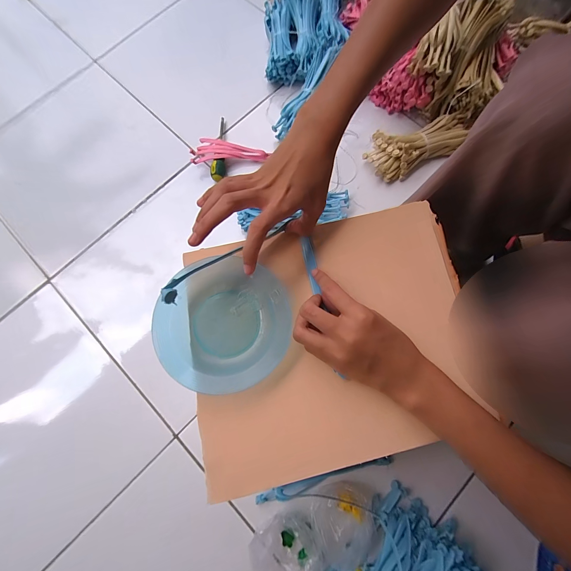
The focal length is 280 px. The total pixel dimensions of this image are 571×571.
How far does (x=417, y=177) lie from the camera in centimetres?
60.7

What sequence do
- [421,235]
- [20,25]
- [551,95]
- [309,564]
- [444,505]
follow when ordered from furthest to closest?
[20,25], [444,505], [309,564], [421,235], [551,95]

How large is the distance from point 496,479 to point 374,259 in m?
0.217

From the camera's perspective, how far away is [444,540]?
0.397 metres

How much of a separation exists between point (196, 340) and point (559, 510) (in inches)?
12.52

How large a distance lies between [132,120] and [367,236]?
977 millimetres

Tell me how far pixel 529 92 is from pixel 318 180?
0.167 m

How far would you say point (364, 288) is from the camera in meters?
0.314

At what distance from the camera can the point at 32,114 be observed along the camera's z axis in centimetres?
76.8

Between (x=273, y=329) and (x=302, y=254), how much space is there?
3.49 inches

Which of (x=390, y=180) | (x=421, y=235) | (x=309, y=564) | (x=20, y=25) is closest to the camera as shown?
(x=421, y=235)

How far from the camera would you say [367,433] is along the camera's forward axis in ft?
0.906

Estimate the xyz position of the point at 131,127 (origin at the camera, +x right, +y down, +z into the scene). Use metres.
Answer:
(-0.517, -0.530, 0.952)

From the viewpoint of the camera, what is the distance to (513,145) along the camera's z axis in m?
0.227

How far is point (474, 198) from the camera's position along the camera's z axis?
295mm

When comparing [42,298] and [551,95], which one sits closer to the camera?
[551,95]

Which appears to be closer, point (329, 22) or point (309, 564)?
point (309, 564)

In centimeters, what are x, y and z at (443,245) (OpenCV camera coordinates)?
(16.9, -4.3, 30.4)

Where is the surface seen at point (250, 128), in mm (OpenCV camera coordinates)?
(-77, -347, 627)

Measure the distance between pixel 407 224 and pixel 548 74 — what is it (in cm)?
14.9

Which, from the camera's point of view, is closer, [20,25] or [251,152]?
[251,152]

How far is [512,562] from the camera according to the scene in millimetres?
459

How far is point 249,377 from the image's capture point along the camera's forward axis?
0.265m
